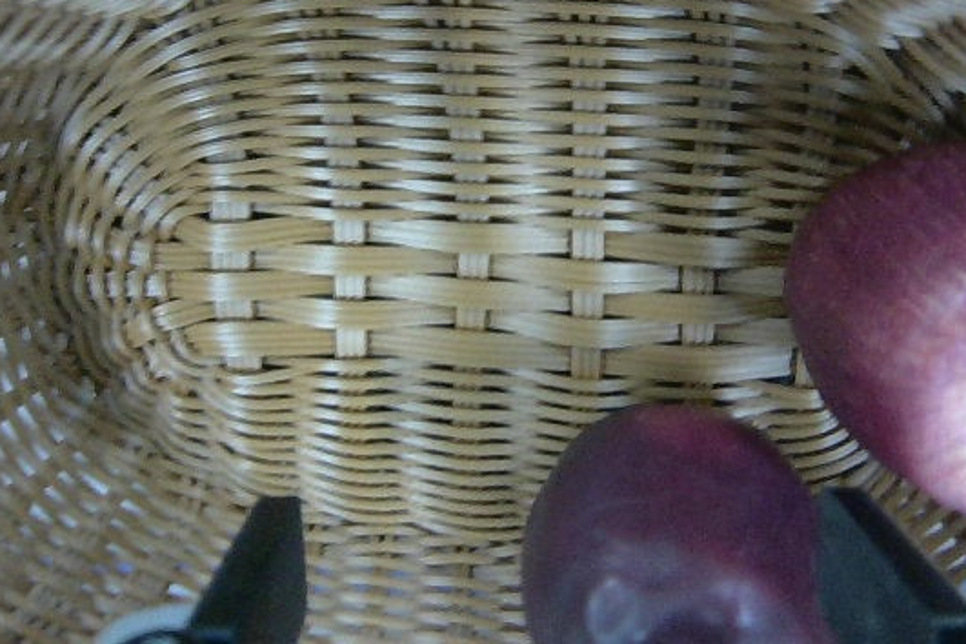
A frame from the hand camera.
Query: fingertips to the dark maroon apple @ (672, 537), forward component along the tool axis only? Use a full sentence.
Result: Counting only the direction the gripper points, the dark maroon apple @ (672, 537) is ahead of the jaw tips by 25 mm.
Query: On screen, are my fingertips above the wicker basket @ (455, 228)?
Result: No.
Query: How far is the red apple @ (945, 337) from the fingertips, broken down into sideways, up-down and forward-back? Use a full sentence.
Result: For the jaws to reach the red apple @ (945, 337), they need to travel 75 mm right, 32 mm up and 6 mm forward.
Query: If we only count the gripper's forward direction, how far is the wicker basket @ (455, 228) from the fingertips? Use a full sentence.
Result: To be level with the wicker basket @ (455, 228), the gripper must still advance 73 mm.
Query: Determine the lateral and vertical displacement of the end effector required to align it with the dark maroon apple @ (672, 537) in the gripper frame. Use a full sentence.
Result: The in-plane displacement between the gripper axis and the dark maroon apple @ (672, 537) amounts to 28 mm right and 18 mm down.
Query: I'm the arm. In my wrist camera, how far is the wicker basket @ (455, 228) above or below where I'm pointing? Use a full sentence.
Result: On the wrist cam picture, the wicker basket @ (455, 228) is away from where the fingers aim, vertically, by 44 mm up.
